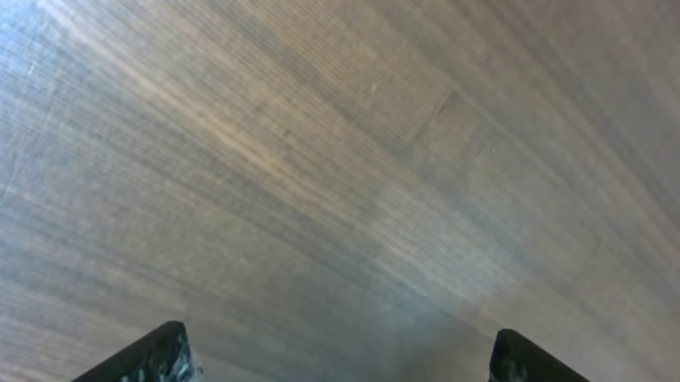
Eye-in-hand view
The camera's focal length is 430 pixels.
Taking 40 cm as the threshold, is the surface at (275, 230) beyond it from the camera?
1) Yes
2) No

2

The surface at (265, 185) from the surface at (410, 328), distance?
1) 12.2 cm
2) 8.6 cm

1

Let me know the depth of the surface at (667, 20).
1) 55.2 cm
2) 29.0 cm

2

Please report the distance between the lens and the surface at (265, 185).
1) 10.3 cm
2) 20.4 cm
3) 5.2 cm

2

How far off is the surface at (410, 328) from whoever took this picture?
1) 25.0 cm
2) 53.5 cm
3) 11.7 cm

1

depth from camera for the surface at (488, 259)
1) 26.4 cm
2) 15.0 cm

1

